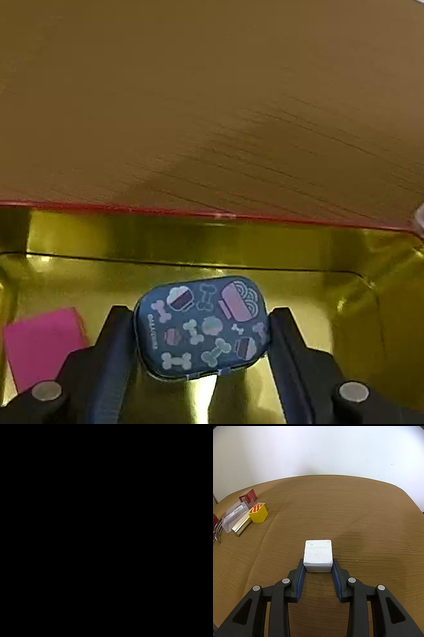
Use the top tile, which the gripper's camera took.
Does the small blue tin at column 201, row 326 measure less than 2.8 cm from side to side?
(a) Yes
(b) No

(b)

